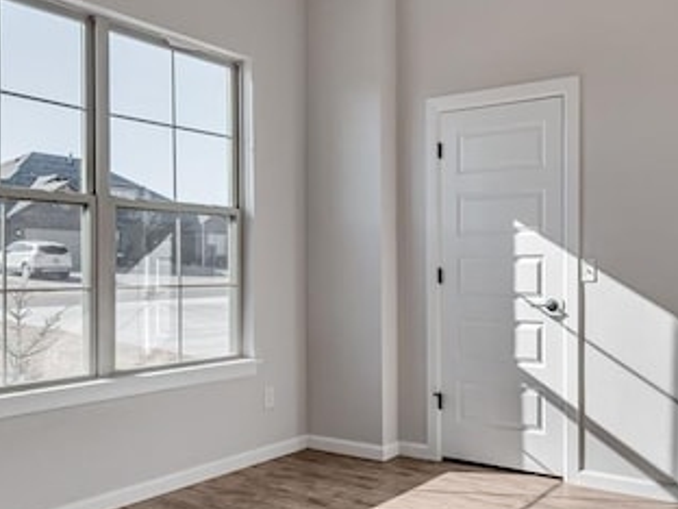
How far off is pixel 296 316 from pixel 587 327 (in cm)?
184

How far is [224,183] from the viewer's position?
14.0 ft

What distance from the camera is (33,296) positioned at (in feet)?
10.9

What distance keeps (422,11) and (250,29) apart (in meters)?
1.02

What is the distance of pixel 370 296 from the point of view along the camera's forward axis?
4343 mm

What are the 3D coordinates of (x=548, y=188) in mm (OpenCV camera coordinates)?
(1139, -356, 3792)

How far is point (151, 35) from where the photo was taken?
3.87 m

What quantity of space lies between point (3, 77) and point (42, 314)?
1025 mm

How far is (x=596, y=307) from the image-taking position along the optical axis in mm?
3574

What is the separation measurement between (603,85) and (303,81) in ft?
6.24

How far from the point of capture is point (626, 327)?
11.4 feet

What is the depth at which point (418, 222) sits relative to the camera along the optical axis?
4.34 m

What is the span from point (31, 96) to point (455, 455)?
9.45ft

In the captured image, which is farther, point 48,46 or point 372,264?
point 372,264

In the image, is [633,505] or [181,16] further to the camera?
[181,16]

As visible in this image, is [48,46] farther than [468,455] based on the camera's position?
No

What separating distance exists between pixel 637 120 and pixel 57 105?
9.06 feet

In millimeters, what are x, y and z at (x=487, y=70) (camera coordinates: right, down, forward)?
(856, -1038, 4059)

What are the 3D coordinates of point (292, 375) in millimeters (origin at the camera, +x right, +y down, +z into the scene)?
(-280, 763, 4523)

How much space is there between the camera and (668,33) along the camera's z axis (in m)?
3.41

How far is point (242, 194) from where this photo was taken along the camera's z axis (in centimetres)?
433
